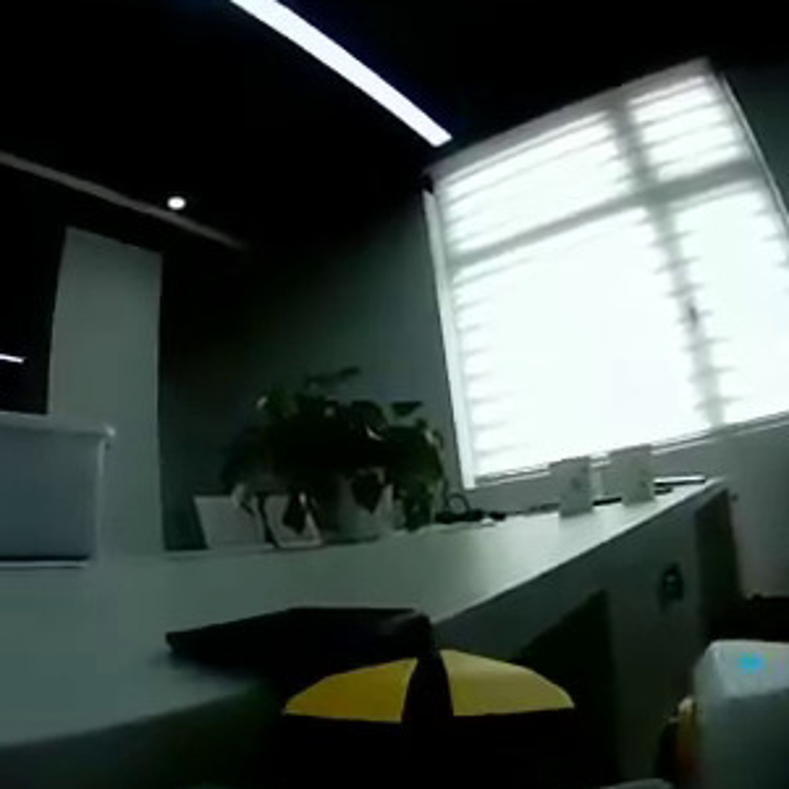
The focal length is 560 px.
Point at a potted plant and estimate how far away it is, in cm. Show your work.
Position in the image: (344, 457)
Endpoints: (227, 472), (442, 441)
Size in pixels = sqrt((442 - 227)^2 + (472 - 441)^2) = 217 px
Real size ≈ 40.8 cm
Depth = focal length * real size / size in pixels = 560 * 40.8 / 217 = 105.3 cm
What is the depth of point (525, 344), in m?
2.54
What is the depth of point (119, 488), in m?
2.69
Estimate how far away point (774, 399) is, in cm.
186.5
